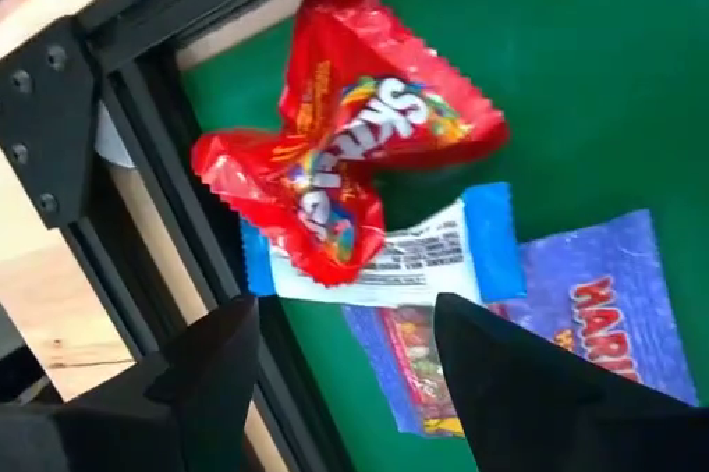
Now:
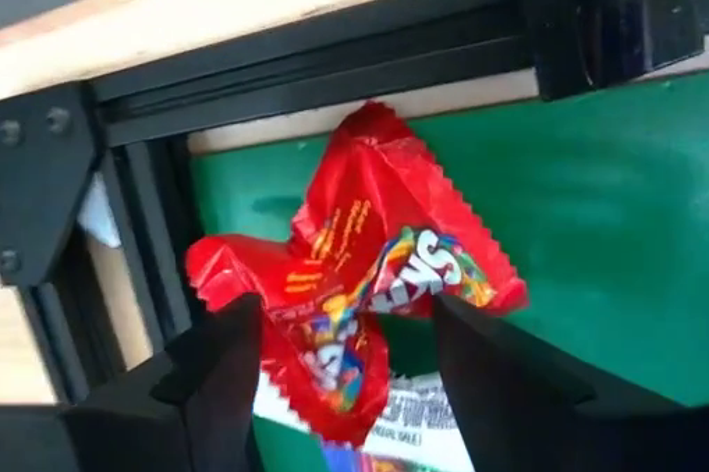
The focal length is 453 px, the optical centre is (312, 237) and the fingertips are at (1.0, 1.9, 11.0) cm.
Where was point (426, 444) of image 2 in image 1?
[431, 281]
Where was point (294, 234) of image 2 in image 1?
[284, 119]
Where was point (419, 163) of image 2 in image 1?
[376, 19]
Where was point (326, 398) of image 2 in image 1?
[323, 251]
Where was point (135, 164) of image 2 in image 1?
[132, 86]
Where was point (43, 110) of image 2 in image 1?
[43, 52]
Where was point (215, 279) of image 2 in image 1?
[214, 166]
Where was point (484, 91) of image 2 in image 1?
out of view
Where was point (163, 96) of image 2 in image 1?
[139, 12]
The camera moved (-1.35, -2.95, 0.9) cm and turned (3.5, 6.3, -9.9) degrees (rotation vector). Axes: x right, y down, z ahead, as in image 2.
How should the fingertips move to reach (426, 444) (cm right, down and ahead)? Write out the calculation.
In image 1: (431, 281)
Lens distortion: small
Corrected for the turn = (431, 281) rotated by (-3.5, -6.3, 9.9) degrees = (369, 323)
Shift in y = 323 - 444 = -121 px
Pixels from centre = 323 - 237 = 86 px
Depth = (focal length * move down - pixels from centre * move ahead) / shift = (453 * (-2.95) - 86 * 0.9) / (-121) = (-1336.35 - 77.4) / (-121) = -1413.75 / (-121) = 11.7 cm
Right of the camera = (x - centre x) * depth / focal length = (426 - 312) * 11.7 / 453 = 2.9 cm
Down from the camera = (y - centre y) * depth / focal length = (444 - 237) * 11.7 / 453 = 5.3 cm
From the fingertips = (right, down, depth) - fingertips = (2.9, 5.3, 11.7) - (1.0, 1.9, 11.0) = (1.9, 3.4, 0.7) cm
Would closing now pinch that exact spot? no
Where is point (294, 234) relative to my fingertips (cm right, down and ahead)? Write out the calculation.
In image 1: (284, 119)
Lens distortion: small
Corrected for the turn = (284, 119) rotated by (-3.5, -6.3, 9.9) degrees = (253, 140)
Shift in y = 140 - 234 = -94 px
Pixels from centre = 140 - 237 = -97 px
Depth = (focal length * move down - pixels from centre * move ahead) / shift = (453 * (-2.95) - (-97) * 0.9) / (-94) = (-1336.35 - (-87.3)) / (-94) = -1249.05 / (-94) = 13.3 cm
Right of the camera = (x - centre x) * depth / focal length = (294 - 312) * 13.3 / 453 = -0.5 cm
Down from the camera = (y - centre y) * depth / focal length = (234 - 237) * 13.3 / 453 = -0.1 cm
From the fingertips = (right, down, depth) - fingertips = (-0.5, -0.1, 13.3) - (1.0, 1.9, 11.0) = (-1.5, -2.0, 2.3) cm
Would closing now pinch that exact spot? no
